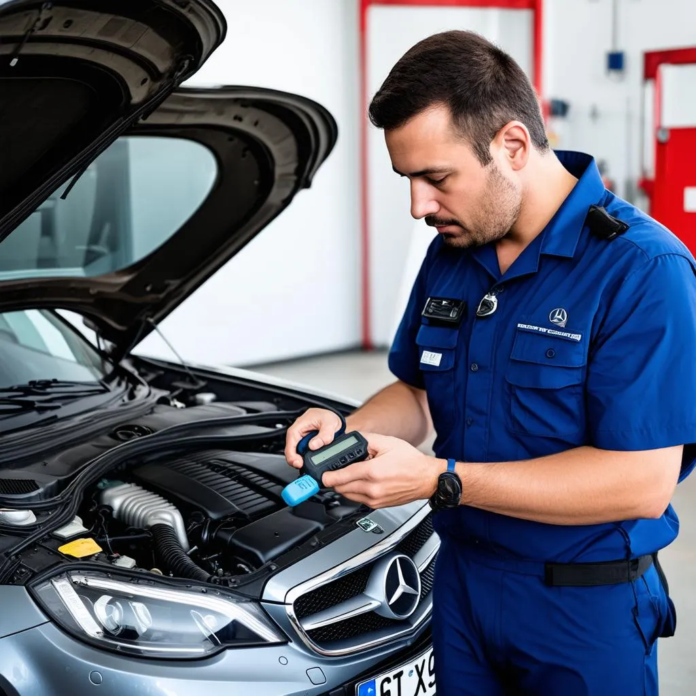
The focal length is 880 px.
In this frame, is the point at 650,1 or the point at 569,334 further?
the point at 650,1

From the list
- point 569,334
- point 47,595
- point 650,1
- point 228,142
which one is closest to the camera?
point 569,334

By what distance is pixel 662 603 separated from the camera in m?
1.43

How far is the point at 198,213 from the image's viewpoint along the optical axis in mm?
2592

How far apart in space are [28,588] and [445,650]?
76cm

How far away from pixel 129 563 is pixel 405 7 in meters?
5.91

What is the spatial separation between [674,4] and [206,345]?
188 inches

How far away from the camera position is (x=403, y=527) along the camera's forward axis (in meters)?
2.06

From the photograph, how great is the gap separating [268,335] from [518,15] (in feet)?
11.1

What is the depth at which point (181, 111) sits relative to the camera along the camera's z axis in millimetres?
2219

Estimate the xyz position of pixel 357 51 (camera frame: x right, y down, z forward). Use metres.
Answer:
(0.08, -2.29, 6.77)

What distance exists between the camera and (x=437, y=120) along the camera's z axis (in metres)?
1.33

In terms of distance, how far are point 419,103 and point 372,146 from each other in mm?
5761

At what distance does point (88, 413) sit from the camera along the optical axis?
7.78 ft

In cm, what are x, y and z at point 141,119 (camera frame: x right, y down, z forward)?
(-46, -51, 194)

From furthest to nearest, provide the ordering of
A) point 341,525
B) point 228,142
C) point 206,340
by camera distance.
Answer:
point 206,340 → point 228,142 → point 341,525

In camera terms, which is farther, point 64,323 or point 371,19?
point 371,19

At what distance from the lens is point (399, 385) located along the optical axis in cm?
179

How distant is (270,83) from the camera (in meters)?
6.23

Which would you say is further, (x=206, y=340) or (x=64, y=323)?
(x=206, y=340)

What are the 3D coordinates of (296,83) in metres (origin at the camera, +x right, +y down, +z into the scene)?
(-0.38, -1.93, 6.42)

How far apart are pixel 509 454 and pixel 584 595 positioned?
0.81ft

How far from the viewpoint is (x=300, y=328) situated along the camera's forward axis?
6.78 m
